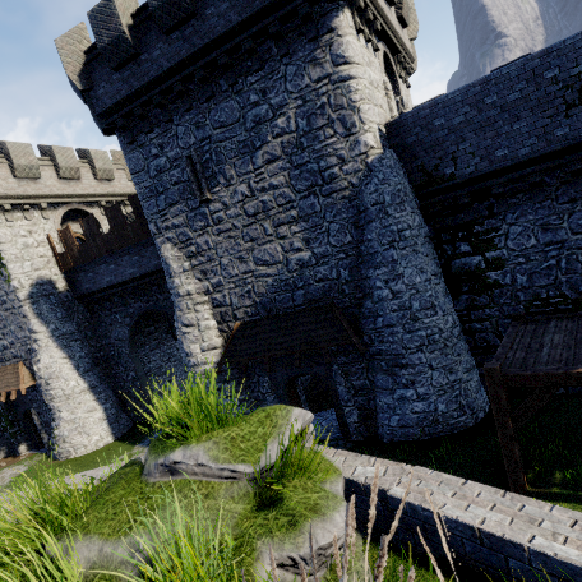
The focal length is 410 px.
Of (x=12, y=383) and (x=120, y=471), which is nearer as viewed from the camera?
(x=120, y=471)

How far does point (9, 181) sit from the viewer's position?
22.7m

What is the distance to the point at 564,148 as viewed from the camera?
11097 millimetres

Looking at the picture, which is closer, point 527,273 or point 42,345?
point 527,273

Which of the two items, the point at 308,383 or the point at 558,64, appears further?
the point at 308,383

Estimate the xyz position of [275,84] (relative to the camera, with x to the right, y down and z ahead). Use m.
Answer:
(-0.47, -6.50, 13.56)

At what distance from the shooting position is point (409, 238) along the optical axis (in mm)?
12583

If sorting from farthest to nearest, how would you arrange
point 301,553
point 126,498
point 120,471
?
point 120,471
point 126,498
point 301,553

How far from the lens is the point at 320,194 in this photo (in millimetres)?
13661

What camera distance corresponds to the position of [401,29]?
1842cm

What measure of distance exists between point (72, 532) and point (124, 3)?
1645cm

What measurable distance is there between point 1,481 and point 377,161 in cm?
2523

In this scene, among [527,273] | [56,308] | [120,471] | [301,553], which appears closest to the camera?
[301,553]

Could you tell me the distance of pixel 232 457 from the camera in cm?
404

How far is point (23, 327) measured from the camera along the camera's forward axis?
22.8 m

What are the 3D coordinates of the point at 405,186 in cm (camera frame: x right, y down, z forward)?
(354, -315, 1269)

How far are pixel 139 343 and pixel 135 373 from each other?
5.86 ft

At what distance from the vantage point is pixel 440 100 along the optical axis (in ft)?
41.5

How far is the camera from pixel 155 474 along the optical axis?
4.21 meters

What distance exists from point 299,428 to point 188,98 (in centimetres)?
1380

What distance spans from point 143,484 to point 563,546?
3818 mm

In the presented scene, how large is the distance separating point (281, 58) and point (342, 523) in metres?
13.4

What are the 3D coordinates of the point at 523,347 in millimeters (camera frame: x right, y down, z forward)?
(5801, 1428, 9854)
